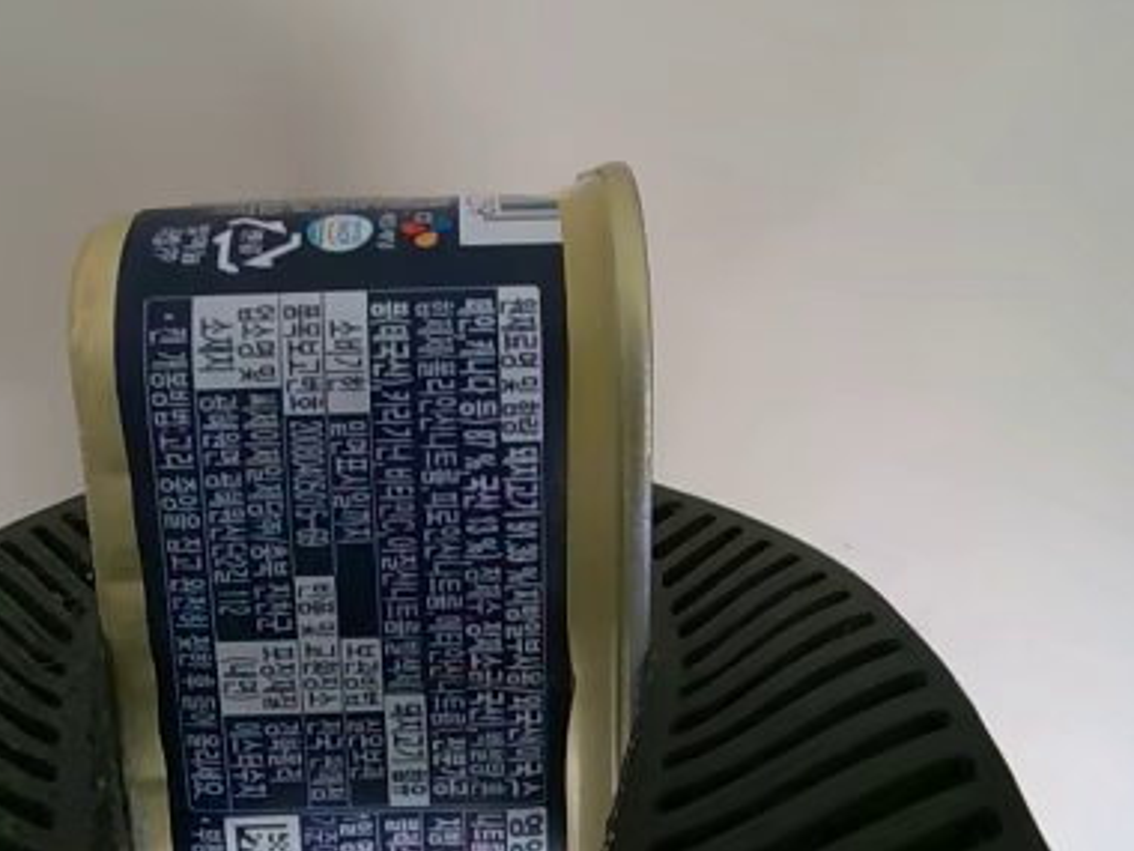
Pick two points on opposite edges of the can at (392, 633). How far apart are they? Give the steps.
Real span: about 4.5 cm
Edges: (110, 661), (644, 609)
Span in the image = sqrt((644 - 110)^2 + (661 - 609)^2) = 537 px
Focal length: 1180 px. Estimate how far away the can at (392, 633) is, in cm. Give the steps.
Distance = focal length * real span / span in the image = 1180 * 4.5 / 537 = 9.9 cm
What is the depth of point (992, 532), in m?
0.218
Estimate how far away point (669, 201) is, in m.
0.195
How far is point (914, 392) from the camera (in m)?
0.209
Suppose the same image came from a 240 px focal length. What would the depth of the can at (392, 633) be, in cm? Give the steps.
Distance = focal length * real span / span in the image = 240 * 4.5 / 537 = 2.0 cm
